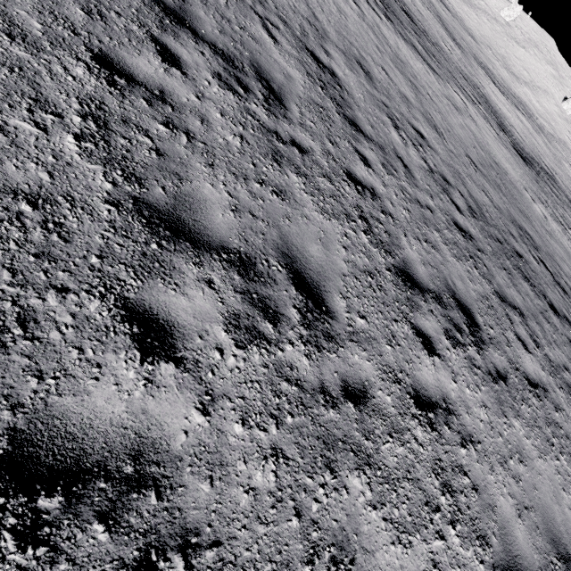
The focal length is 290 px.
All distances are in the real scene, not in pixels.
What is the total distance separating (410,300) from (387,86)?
355 inches

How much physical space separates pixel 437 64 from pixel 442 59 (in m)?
4.47

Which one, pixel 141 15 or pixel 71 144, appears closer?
pixel 71 144

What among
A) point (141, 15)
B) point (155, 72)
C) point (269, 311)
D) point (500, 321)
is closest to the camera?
point (269, 311)

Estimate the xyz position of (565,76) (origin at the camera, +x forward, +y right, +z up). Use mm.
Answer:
(63250, 61965, 46350)

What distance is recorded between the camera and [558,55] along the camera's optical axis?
213ft

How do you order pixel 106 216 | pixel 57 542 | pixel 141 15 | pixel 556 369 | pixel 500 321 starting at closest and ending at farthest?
pixel 57 542 < pixel 106 216 < pixel 141 15 < pixel 500 321 < pixel 556 369

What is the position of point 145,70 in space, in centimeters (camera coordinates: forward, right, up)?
(370, -181, 278)

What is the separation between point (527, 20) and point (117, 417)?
105 meters

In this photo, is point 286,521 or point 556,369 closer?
point 286,521

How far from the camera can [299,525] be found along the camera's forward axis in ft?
7.95

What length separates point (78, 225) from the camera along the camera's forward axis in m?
2.43

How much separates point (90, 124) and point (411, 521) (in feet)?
17.5

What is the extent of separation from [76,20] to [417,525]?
6954 mm

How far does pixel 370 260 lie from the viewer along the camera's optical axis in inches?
188

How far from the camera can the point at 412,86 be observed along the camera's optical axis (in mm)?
12273

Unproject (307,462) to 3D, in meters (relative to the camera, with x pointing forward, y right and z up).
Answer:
(2.69, 0.21, -1.67)

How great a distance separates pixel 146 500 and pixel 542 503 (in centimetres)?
596

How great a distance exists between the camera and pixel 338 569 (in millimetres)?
2443

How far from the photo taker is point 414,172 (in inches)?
306

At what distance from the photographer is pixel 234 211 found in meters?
3.53

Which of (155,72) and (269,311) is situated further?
(155,72)

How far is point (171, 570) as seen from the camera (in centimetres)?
186
